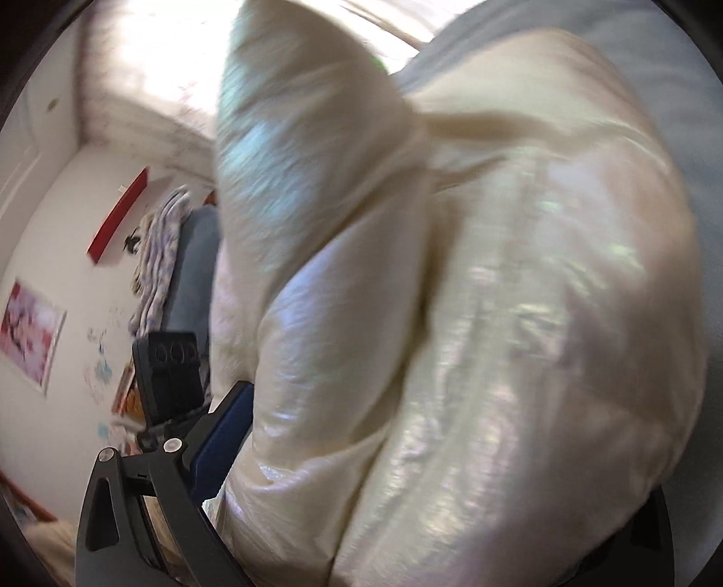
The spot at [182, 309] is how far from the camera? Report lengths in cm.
90.5

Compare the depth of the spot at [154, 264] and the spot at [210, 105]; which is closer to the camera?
spot at [154, 264]

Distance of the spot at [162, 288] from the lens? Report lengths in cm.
90.6

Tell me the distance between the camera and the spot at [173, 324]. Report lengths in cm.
87.3

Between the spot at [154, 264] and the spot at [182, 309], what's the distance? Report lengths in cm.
25.1

